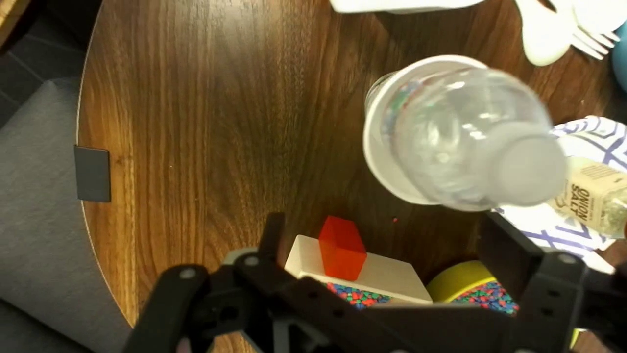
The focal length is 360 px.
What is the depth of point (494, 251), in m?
0.145
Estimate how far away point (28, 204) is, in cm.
101.1
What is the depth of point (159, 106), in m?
0.305
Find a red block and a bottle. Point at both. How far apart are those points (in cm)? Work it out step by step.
Red block: at (343, 250), depth ≈ 30.3 cm
Bottle: at (590, 200), depth ≈ 31.0 cm
Difference in the image plane ≈ 21.8 cm
Depth difference = 31.0 - 30.3 = 0.7 cm
Distance = √(difference in the image plane² + depth difference²) = √(21.8² + 0.7²) = 21.8 cm
